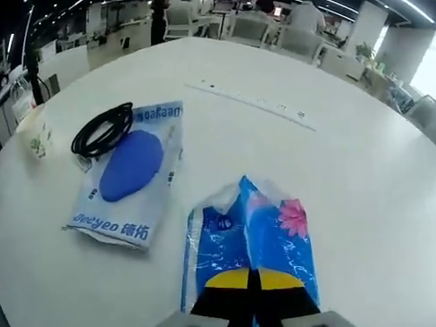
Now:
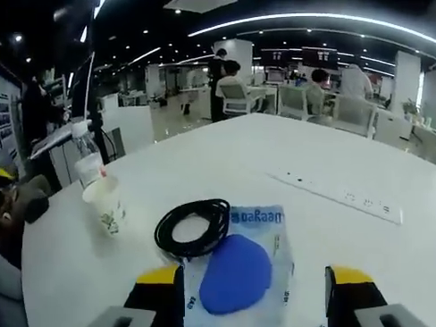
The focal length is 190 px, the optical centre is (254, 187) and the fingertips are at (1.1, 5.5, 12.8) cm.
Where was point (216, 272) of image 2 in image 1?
[115, 164]
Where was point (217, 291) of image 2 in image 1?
[113, 181]
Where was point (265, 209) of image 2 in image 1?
[165, 105]
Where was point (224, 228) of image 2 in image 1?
[128, 127]
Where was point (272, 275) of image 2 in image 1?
[162, 160]
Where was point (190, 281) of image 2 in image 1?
[95, 177]
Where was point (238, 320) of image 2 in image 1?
[128, 204]
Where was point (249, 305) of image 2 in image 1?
[139, 189]
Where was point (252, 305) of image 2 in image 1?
[141, 188]
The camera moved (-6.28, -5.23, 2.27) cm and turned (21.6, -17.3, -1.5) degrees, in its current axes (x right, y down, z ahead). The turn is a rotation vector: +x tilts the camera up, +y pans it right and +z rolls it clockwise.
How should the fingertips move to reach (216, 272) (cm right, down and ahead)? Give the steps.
Match in image 1: (115, 164)
Lens distortion: too large to triangulate
Estimated depth ≈ 19.8 cm
Right of the camera ≈ -4.3 cm
Down from the camera ≈ 9.7 cm
From the fingertips = (right, down, depth) − fingertips = (-4.3, 9.7, 19.8) − (1.1, 5.5, 12.8) = (-5.4, 4.2, 7.0) cm
Is that point where the fingertips would close? no
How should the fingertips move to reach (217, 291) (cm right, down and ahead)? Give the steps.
Match in image 1: (113, 181)
Lens distortion: too large to triangulate
Estimated depth ≈ 17.7 cm
Right of the camera ≈ -3.9 cm
Down from the camera ≈ 11.1 cm
From the fingertips = (right, down, depth) − fingertips = (-3.9, 11.1, 17.7) − (1.1, 5.5, 12.8) = (-5.0, 5.6, 4.9) cm
Is that point where the fingertips would close? no
